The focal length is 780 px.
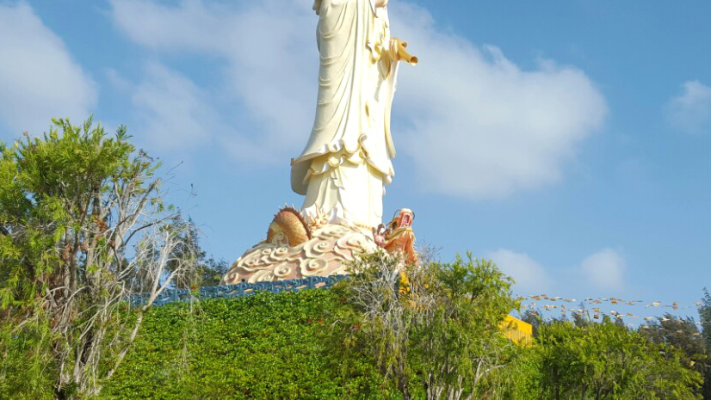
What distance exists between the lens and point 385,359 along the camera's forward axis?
7.94 m

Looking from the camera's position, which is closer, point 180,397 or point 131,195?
point 131,195

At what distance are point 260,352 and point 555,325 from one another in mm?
5104

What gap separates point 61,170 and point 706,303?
30.5 metres

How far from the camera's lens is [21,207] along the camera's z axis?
23.4 ft

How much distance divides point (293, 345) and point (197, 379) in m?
2.07

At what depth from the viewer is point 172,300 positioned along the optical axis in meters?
16.7

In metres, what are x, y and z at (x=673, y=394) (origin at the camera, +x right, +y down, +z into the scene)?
(3.88, 2.38, 9.26)

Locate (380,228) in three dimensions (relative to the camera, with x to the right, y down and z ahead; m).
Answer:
(0.52, 0.58, 16.08)

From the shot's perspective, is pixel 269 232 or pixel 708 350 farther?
pixel 708 350

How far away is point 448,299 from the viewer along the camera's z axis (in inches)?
323

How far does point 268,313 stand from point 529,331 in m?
4.82

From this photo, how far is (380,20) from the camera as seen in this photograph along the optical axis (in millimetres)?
19210

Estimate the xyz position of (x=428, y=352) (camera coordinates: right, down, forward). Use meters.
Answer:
(0.74, 1.54, 7.92)

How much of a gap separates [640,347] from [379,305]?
3.46 m

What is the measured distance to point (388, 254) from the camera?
10.0 m

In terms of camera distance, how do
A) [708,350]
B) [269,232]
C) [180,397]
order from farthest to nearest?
[708,350] → [269,232] → [180,397]

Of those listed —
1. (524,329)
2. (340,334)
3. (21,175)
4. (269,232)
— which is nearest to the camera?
(21,175)

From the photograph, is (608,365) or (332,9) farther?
(332,9)

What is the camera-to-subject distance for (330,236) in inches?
646

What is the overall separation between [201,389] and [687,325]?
23.5m

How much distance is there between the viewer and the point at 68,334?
6919mm

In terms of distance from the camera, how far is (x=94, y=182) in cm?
734
